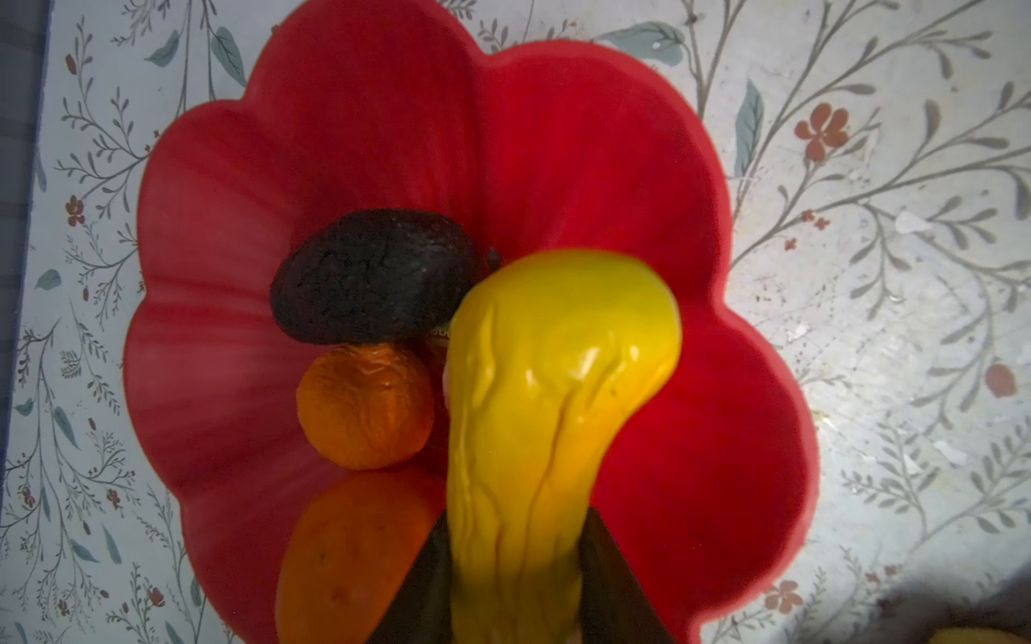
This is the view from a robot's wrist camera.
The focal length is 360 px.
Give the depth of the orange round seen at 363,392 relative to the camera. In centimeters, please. It's 13.4 cm away.
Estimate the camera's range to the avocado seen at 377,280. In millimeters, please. 119 mm.
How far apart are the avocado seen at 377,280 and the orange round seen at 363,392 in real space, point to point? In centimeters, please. It comes to 4.2 cm.
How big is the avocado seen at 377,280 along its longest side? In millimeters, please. Around 84 mm long.
